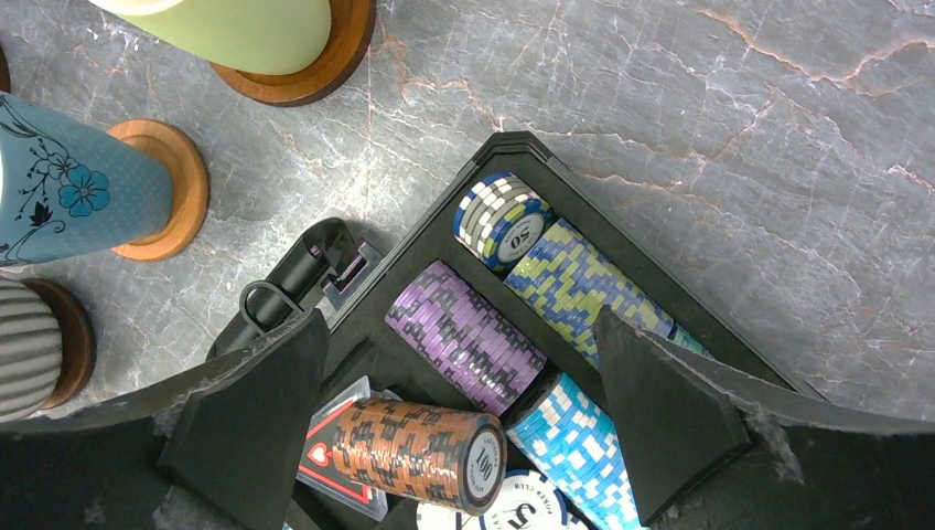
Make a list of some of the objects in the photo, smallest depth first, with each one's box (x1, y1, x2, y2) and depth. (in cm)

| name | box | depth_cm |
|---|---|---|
| orange poker chip stack | [332, 400, 506, 516] | 18.5 |
| light blue poker chip stack | [507, 374, 642, 530] | 20.0 |
| purple poker chip stack | [385, 261, 546, 415] | 20.9 |
| green cup | [89, 0, 331, 75] | 21.7 |
| blue floral cup | [0, 93, 172, 267] | 21.8 |
| round wooden coaster | [212, 0, 376, 106] | 26.8 |
| round wooden coaster | [108, 119, 208, 261] | 29.5 |
| round wooden coaster | [22, 278, 96, 410] | 31.3 |

